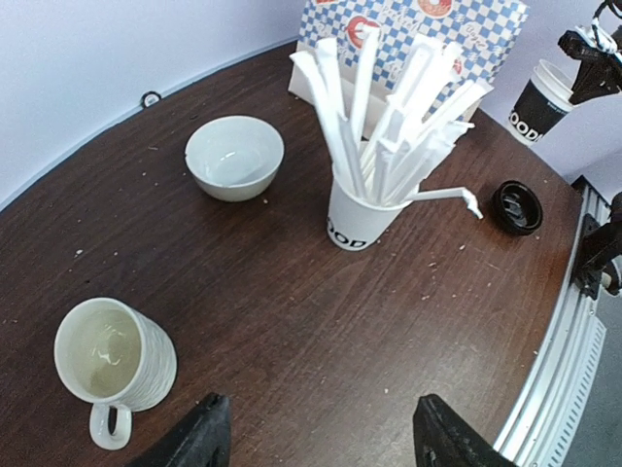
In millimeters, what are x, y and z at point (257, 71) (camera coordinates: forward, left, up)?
(547, 117, 320)

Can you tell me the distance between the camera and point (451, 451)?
0.216ft

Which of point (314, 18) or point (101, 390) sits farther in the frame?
point (314, 18)

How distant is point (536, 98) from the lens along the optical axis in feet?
1.236

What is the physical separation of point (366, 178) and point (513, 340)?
0.982 feet

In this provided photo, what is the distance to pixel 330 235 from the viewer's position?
39.6 cm

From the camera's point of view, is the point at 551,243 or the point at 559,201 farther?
the point at 559,201

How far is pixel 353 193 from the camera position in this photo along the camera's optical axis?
29.7cm

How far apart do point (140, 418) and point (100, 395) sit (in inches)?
1.94

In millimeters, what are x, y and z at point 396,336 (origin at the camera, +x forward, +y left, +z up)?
(353, -86, -105)

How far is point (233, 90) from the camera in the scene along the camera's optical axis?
510 millimetres

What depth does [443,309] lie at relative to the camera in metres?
0.376

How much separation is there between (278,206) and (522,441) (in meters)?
0.437

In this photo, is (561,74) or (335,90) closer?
(335,90)

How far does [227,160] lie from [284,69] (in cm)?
27.7

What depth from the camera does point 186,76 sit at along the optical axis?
526mm

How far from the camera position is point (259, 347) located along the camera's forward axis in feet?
1.062

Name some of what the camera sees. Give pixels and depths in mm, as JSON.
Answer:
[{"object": "mug", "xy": [115, 353], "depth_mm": 283}]
